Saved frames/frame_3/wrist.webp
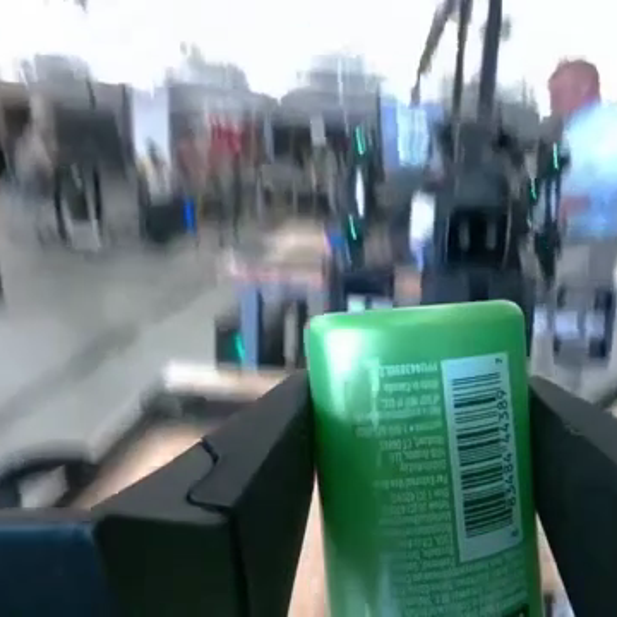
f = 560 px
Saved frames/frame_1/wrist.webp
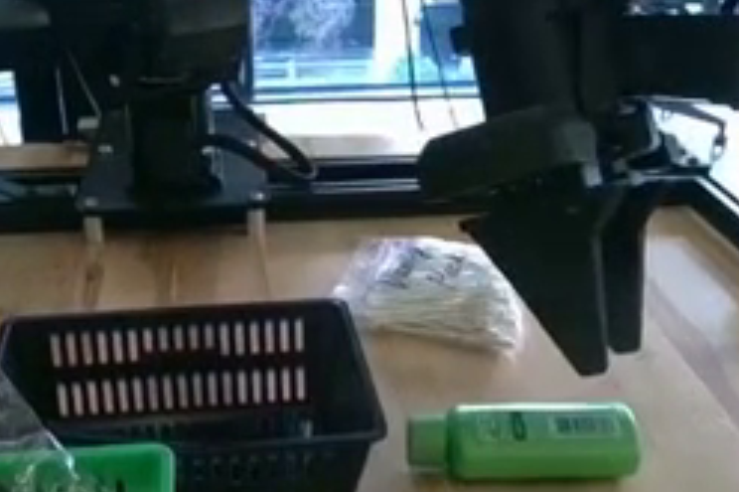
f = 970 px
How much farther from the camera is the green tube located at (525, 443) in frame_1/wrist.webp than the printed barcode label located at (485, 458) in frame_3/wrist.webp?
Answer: 31.9 cm
